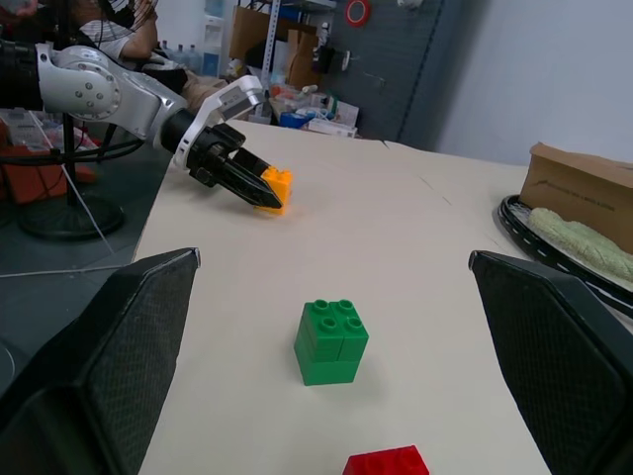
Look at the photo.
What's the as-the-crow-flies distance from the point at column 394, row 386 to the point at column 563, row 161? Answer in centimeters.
Close to 41.0 cm.
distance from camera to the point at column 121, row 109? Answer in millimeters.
It's 370 mm away.
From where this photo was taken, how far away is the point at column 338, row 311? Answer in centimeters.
Roughly 22.3 cm.
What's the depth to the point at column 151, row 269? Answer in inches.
Roughly 3.0 in from the viewpoint.
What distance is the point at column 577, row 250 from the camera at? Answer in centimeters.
Estimated at 40.7 cm.
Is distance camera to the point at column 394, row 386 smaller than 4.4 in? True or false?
false
